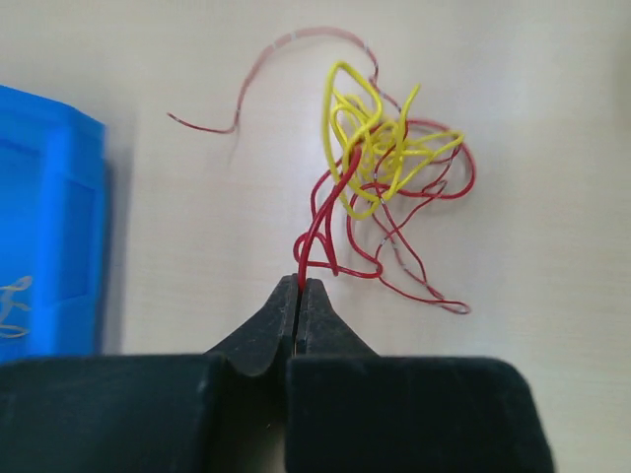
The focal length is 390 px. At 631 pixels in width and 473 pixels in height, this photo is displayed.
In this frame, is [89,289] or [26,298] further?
[26,298]

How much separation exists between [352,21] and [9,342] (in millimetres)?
309

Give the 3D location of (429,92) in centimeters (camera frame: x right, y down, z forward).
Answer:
(7.0, -9.4, 24.1)

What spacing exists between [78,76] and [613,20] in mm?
353

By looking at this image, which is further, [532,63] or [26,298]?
[26,298]

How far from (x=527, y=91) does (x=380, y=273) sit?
143 mm

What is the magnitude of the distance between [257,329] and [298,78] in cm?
20.6

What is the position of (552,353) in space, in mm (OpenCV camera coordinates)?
(135, 64, 220)

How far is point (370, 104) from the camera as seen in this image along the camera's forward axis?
245 mm

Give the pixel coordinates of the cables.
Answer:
[385,168]

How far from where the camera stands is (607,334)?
0.712 ft

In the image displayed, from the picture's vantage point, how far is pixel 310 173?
0.811ft

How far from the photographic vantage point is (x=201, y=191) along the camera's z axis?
0.256 metres

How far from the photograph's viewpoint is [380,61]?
0.810ft

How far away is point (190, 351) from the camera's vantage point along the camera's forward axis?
24.8cm

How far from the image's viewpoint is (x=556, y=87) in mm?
231

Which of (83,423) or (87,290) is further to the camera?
(87,290)

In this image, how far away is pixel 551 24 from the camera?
0.235m
